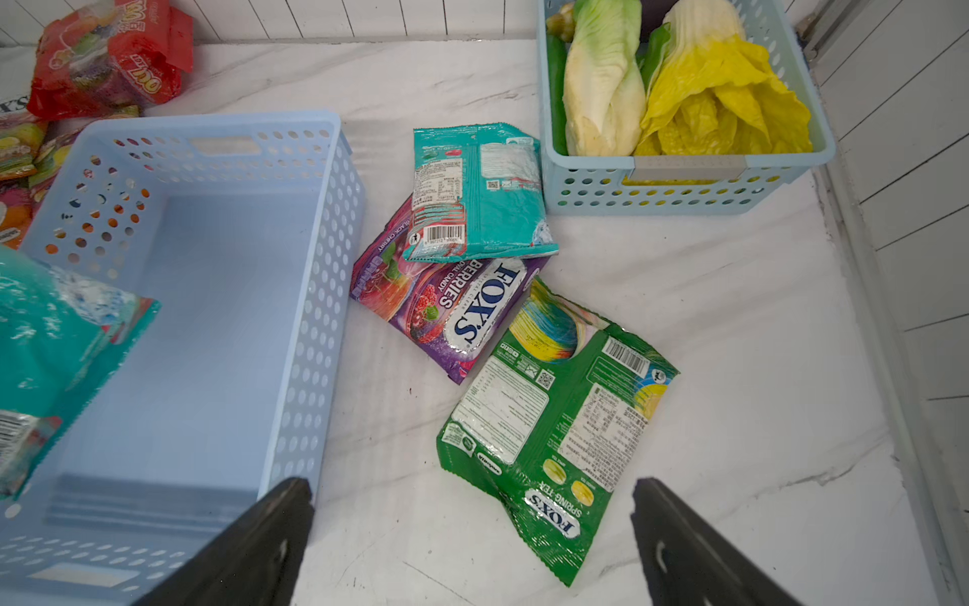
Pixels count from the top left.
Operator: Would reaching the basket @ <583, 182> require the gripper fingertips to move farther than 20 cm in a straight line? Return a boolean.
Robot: true
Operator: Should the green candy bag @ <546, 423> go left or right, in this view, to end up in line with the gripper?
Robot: left
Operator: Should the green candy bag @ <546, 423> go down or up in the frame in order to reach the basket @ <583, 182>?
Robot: up
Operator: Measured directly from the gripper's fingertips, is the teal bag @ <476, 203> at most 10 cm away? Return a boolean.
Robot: false
